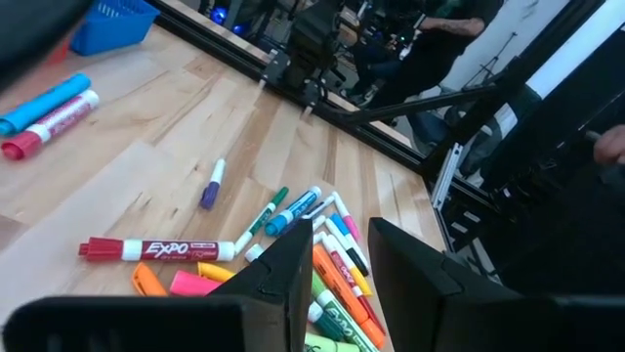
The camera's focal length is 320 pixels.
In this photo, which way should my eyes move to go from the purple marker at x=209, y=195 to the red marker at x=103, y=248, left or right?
Left.
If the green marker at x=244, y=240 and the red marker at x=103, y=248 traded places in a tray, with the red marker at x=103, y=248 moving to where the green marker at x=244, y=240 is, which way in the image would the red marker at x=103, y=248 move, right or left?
Right.
